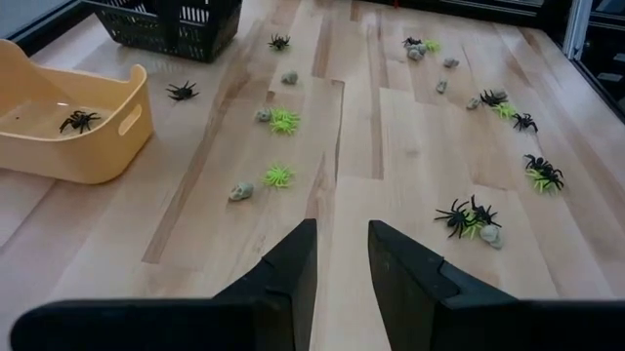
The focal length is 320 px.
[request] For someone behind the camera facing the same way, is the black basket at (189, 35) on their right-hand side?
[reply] No
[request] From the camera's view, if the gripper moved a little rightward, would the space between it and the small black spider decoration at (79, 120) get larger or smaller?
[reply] Larger
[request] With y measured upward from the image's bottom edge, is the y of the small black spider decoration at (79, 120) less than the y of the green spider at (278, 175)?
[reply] No
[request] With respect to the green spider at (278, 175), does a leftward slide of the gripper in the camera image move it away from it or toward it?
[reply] Toward it
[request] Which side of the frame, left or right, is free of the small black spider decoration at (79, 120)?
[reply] Right
